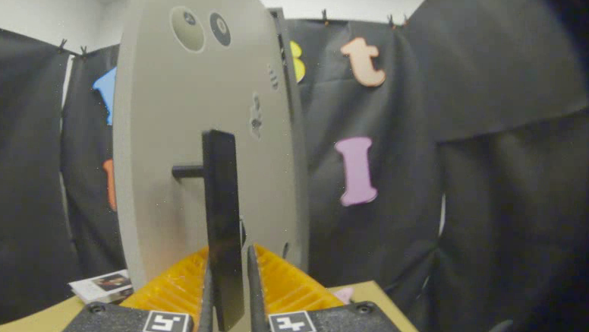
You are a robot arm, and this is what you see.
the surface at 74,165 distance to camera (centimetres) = 75.5
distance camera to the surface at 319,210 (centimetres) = 107.4
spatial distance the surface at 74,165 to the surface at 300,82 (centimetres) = 114.3
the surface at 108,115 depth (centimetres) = 81.4
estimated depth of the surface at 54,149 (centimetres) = 65.6
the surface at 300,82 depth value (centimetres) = 107.6
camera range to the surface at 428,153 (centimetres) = 107.0
